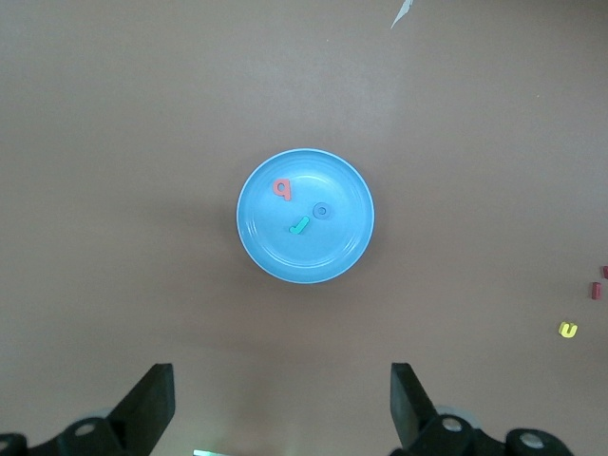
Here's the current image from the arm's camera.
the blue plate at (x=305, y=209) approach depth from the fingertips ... 39.1 cm
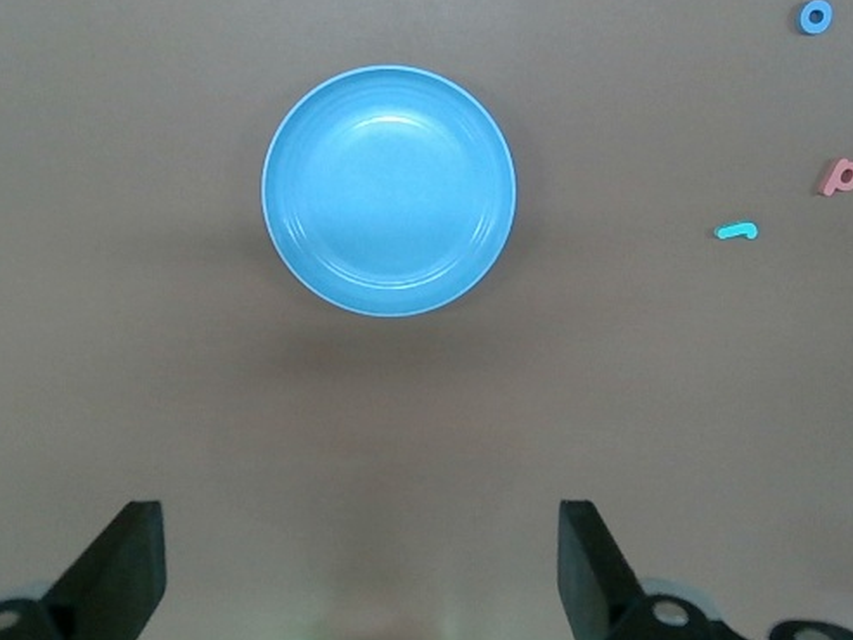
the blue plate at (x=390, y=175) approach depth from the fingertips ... 38.5 cm
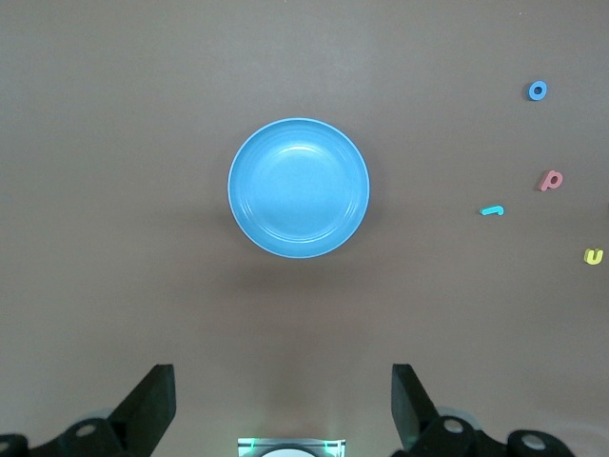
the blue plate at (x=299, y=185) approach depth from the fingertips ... 38.0 cm
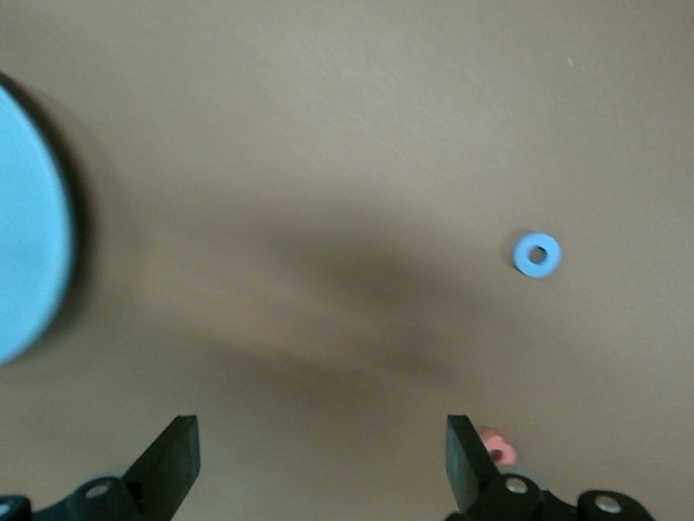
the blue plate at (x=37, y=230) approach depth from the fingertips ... 9.4 cm
